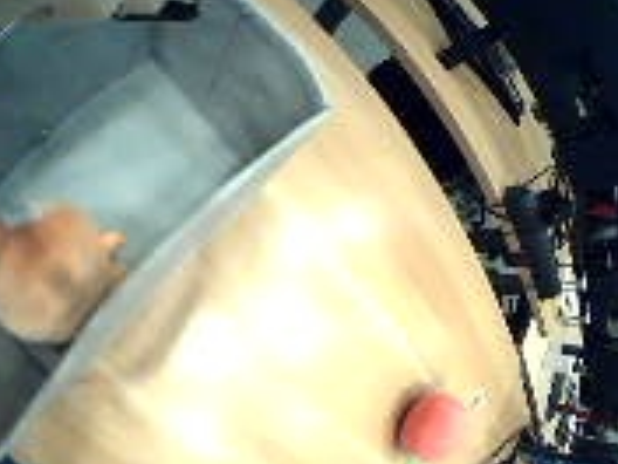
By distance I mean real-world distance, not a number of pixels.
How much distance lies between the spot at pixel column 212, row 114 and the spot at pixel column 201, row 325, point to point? 9.3 inches.
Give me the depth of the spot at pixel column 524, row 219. 16.6 inches.
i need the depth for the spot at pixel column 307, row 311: 12.7 inches.
